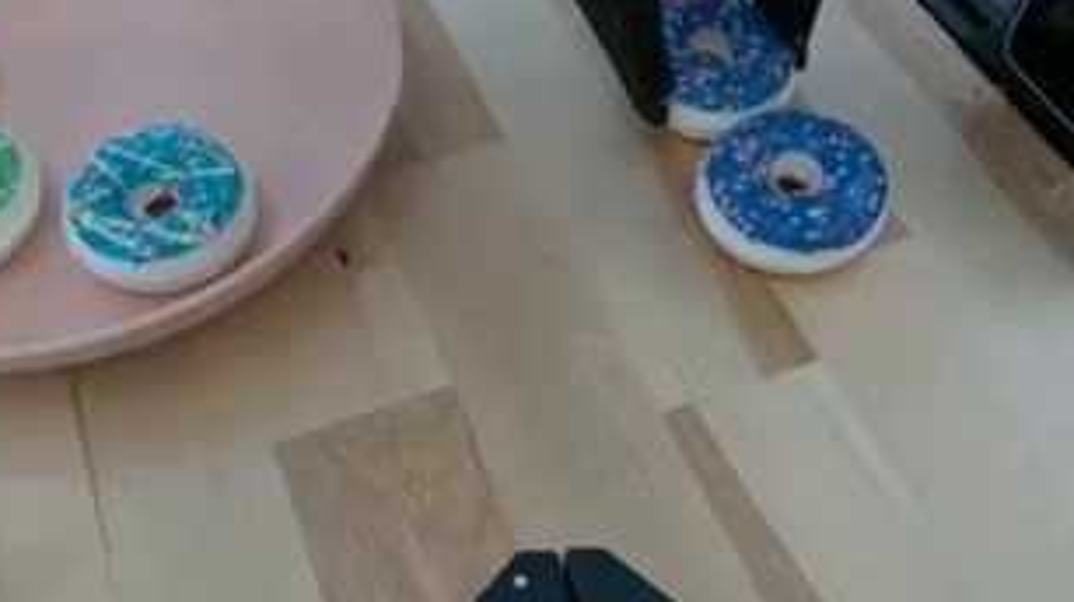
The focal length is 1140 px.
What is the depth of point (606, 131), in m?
0.327
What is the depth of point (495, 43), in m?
0.350
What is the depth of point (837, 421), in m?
0.272
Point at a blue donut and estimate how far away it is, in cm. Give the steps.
Pixel: (795, 187)
Endpoints: (701, 190), (886, 190)
Size in the image = 886 − 701 = 185 px
Physical size ≈ 4.7 cm
Depth = focal length × physical size ÷ size in the image = 1140 × 4.7 ÷ 185 = 29.0 cm
